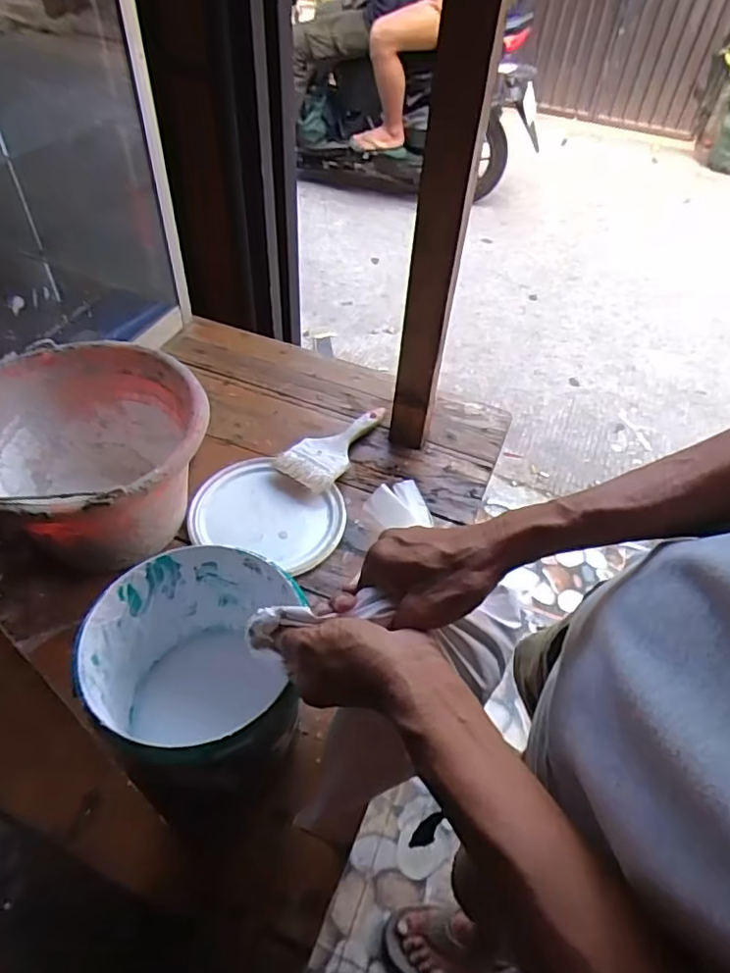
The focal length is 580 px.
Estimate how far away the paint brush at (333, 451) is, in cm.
76.9
